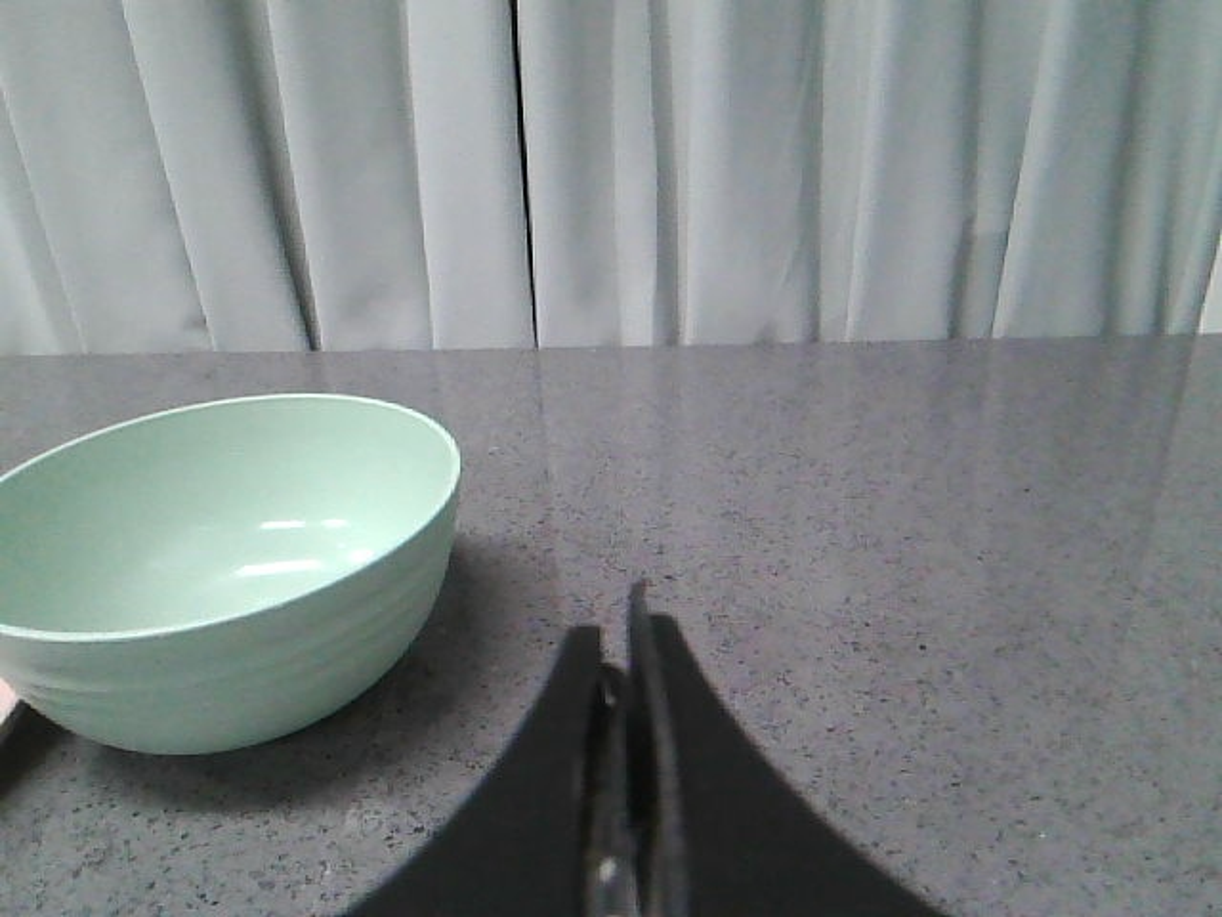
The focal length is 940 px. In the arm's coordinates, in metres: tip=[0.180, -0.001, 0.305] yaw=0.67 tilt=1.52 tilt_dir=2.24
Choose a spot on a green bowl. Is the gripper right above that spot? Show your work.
Green bowl: pixel (231, 631)
Where the gripper would land: below the image
Gap right in the image: about -0.131 m
Gap up in the image: about 0.160 m
Image right, in the arm's axes = (cos(yaw), sin(yaw)) = (cos(0.67), sin(0.67)) = (0.784, 0.621)
Image up, in the arm's axes = (-sin(yaw), cos(yaw)) = (-0.621, 0.784)
Move = gap right * image right + gap up * image up = -0.131 * (0.784, 0.621) + 0.160 * (-0.621, 0.784) = (-0.202, 0.044) m
Target = tip + move = (0.180, -0.001) + (-0.202, 0.044) = (-0.022, 0.043) m
Distance to move = sqrt((-0.202)^2 + 0.044^2) = 0.207 m
Lined up (within 0.02 m)? 0.207 >= 0.02, so no
